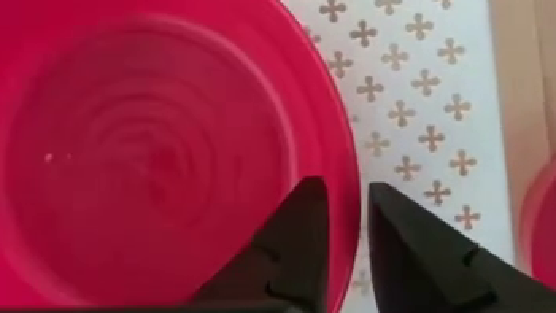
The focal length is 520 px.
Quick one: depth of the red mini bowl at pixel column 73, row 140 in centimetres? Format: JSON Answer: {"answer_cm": 15}
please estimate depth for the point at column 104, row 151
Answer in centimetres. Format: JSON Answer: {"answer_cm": 15}
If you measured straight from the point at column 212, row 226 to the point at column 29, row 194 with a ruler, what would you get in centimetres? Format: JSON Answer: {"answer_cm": 5}
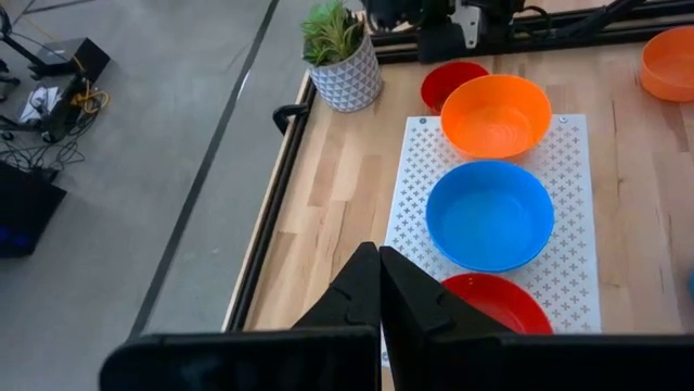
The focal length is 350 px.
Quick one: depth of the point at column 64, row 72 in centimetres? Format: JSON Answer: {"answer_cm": 270}
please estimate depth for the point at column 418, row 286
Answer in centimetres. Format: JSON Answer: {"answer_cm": 8}
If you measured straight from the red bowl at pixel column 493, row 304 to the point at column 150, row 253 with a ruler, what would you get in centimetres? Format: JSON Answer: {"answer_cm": 194}
